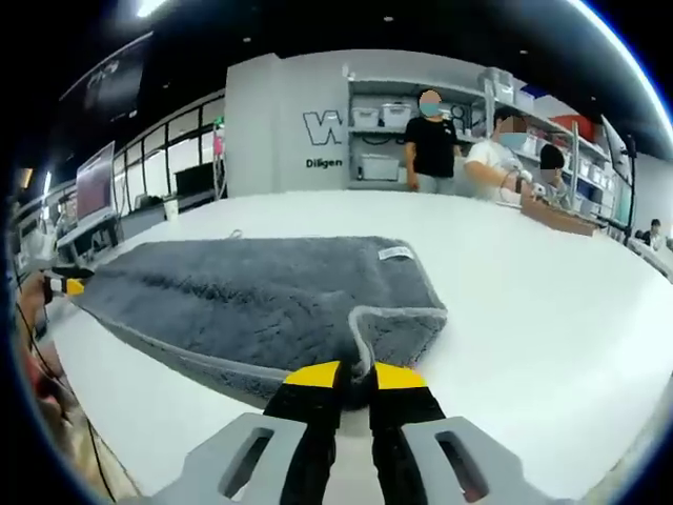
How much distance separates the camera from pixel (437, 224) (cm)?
approximately 50.4 cm
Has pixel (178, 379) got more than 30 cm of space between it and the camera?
no
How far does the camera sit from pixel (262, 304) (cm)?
approximately 21.6 cm
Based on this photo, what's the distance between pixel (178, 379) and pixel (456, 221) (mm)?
approximately 632 mm
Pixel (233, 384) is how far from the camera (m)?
approximately 0.126 m
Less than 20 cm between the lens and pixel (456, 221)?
no
